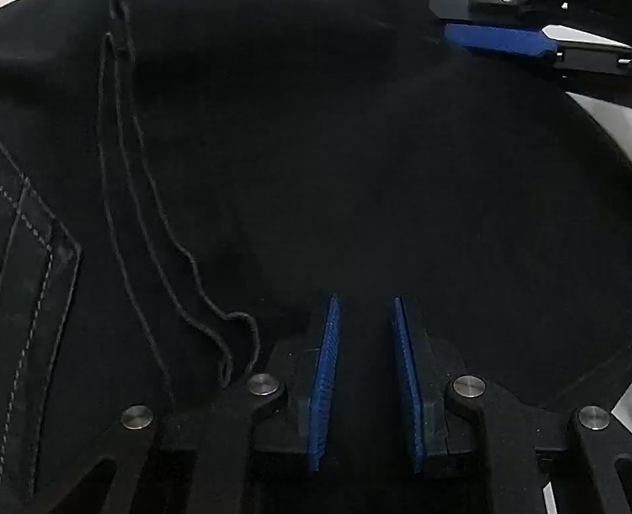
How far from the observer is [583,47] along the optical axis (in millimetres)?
155

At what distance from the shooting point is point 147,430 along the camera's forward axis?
2.94 inches

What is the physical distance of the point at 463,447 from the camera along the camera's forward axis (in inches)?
2.77

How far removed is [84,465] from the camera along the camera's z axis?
0.06m

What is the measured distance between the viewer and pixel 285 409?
0.08m

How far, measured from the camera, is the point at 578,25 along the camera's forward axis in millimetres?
143

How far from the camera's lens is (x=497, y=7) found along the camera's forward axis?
158 mm

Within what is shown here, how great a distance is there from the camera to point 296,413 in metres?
0.08

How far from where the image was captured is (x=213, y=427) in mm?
73

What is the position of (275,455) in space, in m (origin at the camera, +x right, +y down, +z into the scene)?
(-0.008, 0.037, 0.072)
